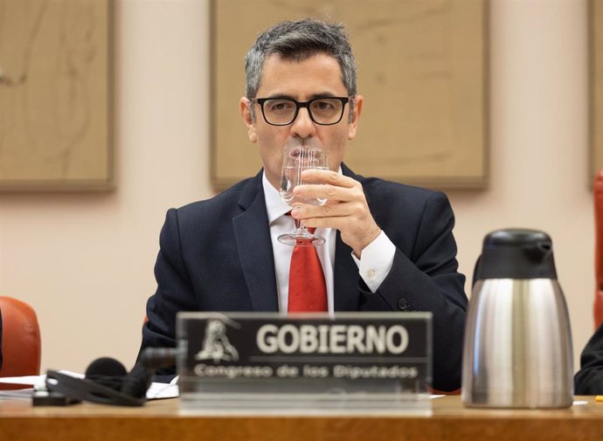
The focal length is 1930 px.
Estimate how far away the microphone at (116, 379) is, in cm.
266.4
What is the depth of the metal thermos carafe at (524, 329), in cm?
255.3
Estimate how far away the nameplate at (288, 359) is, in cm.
229.5
